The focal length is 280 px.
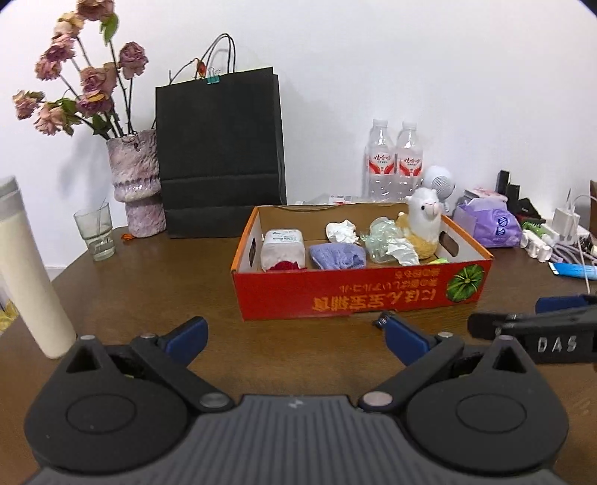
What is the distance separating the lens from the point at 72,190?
623 millimetres

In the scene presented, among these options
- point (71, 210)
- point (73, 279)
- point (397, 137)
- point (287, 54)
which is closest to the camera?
point (73, 279)

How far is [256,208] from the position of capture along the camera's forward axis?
0.474m

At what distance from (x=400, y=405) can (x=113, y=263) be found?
558 mm

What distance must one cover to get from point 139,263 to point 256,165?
0.284m

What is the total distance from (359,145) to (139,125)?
1.724 feet

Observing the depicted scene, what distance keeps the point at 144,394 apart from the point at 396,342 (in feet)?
0.355

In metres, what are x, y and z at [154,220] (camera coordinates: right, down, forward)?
(-0.317, -0.065, 0.559)

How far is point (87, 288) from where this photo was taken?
38.2 cm

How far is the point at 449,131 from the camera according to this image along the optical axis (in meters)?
0.537

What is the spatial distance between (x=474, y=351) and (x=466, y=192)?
0.620 metres

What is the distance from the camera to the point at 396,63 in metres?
0.478

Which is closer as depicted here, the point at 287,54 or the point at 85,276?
the point at 85,276

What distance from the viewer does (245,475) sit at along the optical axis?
0.037 meters

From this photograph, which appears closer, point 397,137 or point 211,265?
point 211,265

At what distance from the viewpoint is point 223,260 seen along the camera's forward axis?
1.502 ft

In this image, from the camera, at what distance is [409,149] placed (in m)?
0.522

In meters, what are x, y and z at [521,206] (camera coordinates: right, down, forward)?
(0.610, -0.117, 0.567)

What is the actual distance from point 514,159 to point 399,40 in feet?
1.404

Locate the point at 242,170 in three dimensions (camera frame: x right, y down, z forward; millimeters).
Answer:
(-100, -146, 489)

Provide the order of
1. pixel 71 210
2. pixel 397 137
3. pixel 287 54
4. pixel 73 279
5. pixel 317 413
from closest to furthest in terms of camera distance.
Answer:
pixel 317 413 → pixel 73 279 → pixel 287 54 → pixel 397 137 → pixel 71 210

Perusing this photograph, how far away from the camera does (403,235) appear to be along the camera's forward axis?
16.68 inches

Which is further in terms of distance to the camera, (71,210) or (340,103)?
(71,210)
